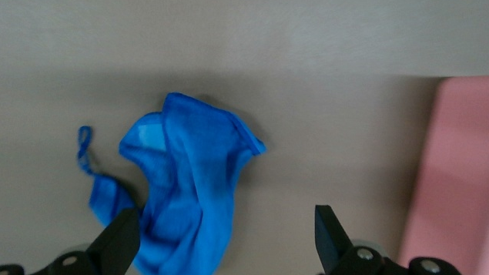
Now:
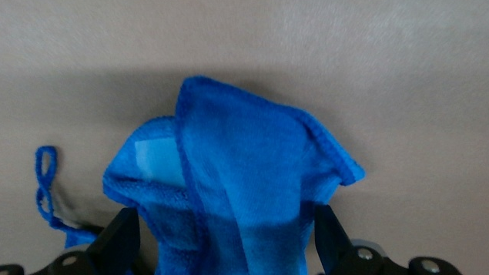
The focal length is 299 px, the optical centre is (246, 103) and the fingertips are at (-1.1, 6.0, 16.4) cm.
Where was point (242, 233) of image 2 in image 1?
[194, 176]
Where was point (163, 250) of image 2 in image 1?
[152, 187]
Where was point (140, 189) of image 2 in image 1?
[140, 153]
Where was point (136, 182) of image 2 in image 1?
[138, 148]
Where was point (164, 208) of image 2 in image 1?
[153, 163]
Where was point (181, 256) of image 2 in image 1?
[162, 190]
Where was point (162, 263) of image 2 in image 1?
[151, 195]
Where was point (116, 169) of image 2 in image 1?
[127, 141]
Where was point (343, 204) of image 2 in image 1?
[257, 166]
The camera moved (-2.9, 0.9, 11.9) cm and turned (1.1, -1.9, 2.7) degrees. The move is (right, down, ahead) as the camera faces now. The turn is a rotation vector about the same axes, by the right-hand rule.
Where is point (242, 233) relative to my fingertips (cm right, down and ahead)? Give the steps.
Match in image 1: (194, 176)
Lens distortion: small
With the camera's turn undone = (194, 176) rotated by (-1.1, 1.9, -2.7) degrees = (208, 184)
Parallax in y = 184 - 233 = -49 px
Pixels from centre = 184 - 103 = 81 px
Depth = (focal length · move down - pixels from centre · move ahead) / parallax = (299 · 0.9 - 81 · 11.9) / (-49) = (269.1 - 963.9) / (-49) = -694.8 / (-49) = 14.2 cm
Right of the camera = (x - centre x) · depth / focal length = (242 - 246) · 14.2 / 299 = -0.2 cm
Down from the camera = (y - centre y) · depth / focal length = (233 - 103) · 14.2 / 299 = 6.2 cm
Offset = (right, down, depth) - fingertips = (-0.2, 6.2, 14.2) - (-1.1, 6.0, 16.4) = (0.9, 0.2, -2.2) cm
Between the fingers? yes
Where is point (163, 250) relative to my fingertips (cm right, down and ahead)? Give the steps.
Match in image 1: (152, 187)
Lens distortion: small
With the camera's turn undone = (152, 187) rotated by (-1.1, 1.9, -2.7) degrees = (166, 196)
Parallax in y = 196 - 250 = -54 px
Pixels from centre = 196 - 103 = 93 px
Depth = (focal length · move down - pixels from centre · move ahead) / parallax = (299 · 0.9 - 93 · 11.9) / (-54) = (269.1 - 1106.7) / (-54) = -837.6 / (-54) = 15.5 cm
Right of the camera = (x - centre x) · depth / focal length = (163 - 246) · 15.5 / 299 = -4.3 cm
Down from the camera = (y - centre y) · depth / focal length = (250 - 103) · 15.5 / 299 = 7.6 cm
Offset = (right, down, depth) - fingertips = (-4.3, 7.6, 15.5) - (-1.1, 6.0, 16.4) = (-3.2, 1.6, -0.9) cm
Between the fingers? maybe
